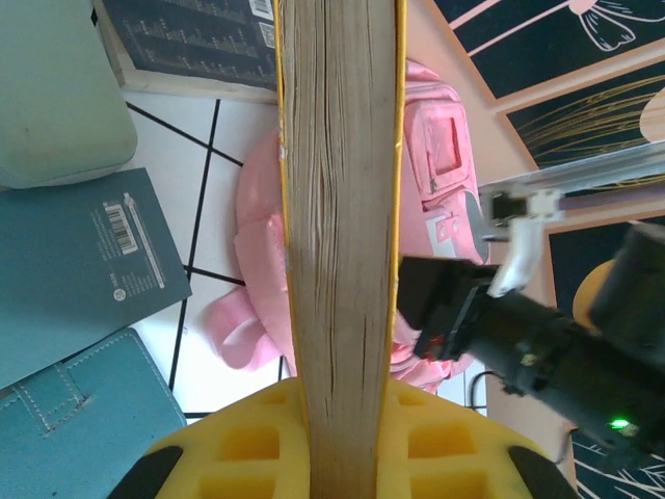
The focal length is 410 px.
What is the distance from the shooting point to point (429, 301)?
11.16 inches

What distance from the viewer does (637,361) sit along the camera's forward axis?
0.714ft

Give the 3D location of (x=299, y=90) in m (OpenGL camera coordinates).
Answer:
(-0.005, 0.025, -0.063)

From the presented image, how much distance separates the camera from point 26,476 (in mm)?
195

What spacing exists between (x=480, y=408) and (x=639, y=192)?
0.471 metres

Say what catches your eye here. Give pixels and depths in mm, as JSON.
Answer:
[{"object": "teal stitched notebook", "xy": [74, 417], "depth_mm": 213}]

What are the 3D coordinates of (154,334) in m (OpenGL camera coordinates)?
(-0.116, -0.054, -0.269)

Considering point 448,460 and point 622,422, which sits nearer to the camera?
point 448,460

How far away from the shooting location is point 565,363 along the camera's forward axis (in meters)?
0.235

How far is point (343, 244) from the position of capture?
6.4 cm

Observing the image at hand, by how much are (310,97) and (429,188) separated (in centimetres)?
44.5

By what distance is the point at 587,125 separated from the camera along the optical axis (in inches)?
25.99

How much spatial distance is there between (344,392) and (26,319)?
210 millimetres

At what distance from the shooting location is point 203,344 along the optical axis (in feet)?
0.972

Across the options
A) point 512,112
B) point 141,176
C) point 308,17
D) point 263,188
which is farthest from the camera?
point 512,112

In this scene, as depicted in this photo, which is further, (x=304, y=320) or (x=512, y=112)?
(x=512, y=112)

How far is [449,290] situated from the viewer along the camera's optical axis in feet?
0.903

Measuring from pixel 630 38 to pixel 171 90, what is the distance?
0.543 m
